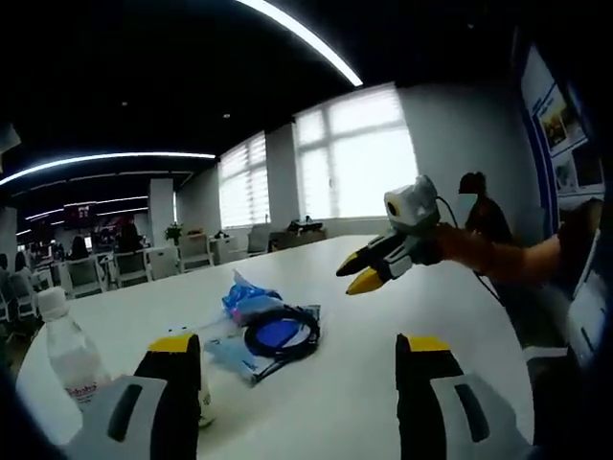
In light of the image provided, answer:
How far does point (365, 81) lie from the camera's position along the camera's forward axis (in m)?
1.915

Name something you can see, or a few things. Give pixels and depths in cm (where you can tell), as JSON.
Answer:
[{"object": "person", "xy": [484, 207]}, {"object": "coil", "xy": [281, 331], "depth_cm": 33.7}, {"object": "bright windows", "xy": [354, 159]}]

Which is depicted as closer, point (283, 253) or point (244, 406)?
point (244, 406)

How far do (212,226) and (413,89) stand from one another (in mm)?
5113

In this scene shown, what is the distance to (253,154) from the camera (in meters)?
3.871

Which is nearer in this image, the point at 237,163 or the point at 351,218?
the point at 351,218

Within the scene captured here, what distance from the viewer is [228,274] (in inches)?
32.24

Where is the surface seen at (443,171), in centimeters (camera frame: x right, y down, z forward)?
(151.6, -76.9, 168.2)

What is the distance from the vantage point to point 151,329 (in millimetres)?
330

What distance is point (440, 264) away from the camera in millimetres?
644

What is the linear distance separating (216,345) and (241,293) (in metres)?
0.175

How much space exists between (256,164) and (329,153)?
1788 mm

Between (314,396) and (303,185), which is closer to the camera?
(314,396)

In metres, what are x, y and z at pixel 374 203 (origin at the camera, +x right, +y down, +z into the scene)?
(0.878, -0.475, 2.325)

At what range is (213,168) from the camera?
15.593 ft

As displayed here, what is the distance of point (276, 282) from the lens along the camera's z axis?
0.681 m

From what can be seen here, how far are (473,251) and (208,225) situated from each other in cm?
551.5

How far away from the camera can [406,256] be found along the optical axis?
24.9 centimetres
